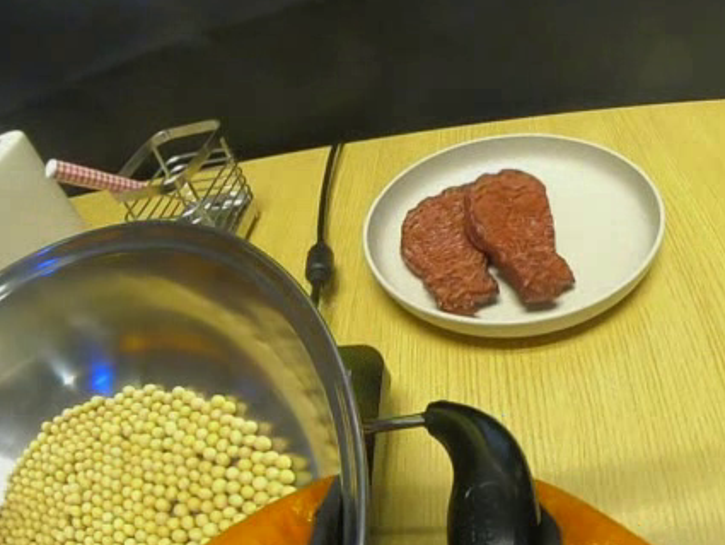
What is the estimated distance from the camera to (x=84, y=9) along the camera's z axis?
0.49 meters

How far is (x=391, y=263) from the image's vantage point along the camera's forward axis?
36.5 centimetres

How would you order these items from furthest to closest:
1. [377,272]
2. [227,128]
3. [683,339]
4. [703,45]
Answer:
[227,128]
[703,45]
[377,272]
[683,339]

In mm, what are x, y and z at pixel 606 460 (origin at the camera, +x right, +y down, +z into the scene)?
(119, 109, 240)

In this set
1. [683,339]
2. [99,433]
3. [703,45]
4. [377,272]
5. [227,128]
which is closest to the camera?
[99,433]

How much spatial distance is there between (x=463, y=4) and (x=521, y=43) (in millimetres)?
73

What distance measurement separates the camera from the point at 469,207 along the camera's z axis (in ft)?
1.19

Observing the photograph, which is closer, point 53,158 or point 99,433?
point 99,433

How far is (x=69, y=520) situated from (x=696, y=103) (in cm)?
62.6

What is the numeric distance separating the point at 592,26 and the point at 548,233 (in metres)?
0.28

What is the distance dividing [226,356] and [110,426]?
0.241 feet

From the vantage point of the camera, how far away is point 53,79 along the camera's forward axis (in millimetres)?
539

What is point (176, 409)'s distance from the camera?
22.3 centimetres

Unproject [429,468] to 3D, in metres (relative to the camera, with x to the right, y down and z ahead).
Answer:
(0.032, 0.116, 0.267)

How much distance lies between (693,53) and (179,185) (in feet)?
1.67

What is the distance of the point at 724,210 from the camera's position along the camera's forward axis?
0.34 meters

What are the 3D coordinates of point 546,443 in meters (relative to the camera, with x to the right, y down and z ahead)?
(0.093, 0.102, 0.260)

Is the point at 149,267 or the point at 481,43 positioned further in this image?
the point at 481,43

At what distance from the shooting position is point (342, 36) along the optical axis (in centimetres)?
50.5

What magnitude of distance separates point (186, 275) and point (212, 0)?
43.2cm

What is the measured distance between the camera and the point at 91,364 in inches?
9.62

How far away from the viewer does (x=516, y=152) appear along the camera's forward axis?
423 millimetres

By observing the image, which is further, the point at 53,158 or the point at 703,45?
the point at 53,158
